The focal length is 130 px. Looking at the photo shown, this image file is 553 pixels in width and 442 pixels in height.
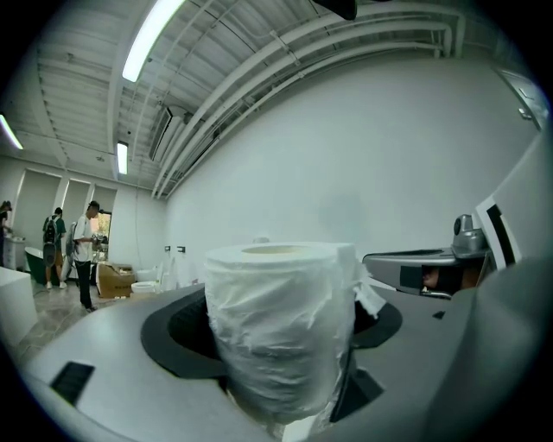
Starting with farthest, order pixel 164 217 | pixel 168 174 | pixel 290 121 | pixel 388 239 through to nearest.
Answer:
pixel 164 217
pixel 168 174
pixel 290 121
pixel 388 239

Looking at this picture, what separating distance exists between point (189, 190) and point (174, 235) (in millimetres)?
1129

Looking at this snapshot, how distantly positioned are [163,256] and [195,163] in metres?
2.81

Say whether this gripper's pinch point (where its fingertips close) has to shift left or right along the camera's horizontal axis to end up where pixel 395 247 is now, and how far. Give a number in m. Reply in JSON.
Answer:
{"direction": "right", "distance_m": 0.577}

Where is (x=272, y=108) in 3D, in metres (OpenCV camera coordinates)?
(-0.052, -1.252, 1.196)

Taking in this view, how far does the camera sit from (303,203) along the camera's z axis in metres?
0.84

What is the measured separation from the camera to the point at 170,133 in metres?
1.42

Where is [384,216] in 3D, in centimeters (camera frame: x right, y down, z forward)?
(55.8, -2.0, 56.5)

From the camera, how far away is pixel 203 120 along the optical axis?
4.946 feet

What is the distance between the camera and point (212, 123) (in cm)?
134.7

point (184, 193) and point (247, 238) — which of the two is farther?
point (184, 193)

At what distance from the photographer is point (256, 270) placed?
2.54 inches

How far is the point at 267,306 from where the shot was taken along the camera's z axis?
0.200 feet

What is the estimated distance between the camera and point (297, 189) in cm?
88.2

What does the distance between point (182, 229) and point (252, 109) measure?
2.23 m

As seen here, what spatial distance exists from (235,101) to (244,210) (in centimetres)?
121.7

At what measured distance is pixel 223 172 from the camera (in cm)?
149.5

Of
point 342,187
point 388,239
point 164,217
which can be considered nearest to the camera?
point 388,239

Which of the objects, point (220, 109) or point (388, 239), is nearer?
point (388, 239)

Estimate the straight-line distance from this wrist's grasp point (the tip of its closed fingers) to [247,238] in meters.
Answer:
1.01

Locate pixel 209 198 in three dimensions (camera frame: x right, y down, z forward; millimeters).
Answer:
(-895, -290, 1600)

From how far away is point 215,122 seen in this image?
1.45 m

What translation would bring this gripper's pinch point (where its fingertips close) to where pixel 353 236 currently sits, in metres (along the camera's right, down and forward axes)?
(0.404, 0.038, 0.532)

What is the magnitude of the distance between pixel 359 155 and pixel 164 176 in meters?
3.70

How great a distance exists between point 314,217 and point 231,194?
3.044 ft

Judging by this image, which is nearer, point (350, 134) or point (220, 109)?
point (350, 134)

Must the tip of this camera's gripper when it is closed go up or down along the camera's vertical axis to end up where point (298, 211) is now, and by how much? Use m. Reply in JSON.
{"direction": "up", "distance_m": 0.113}
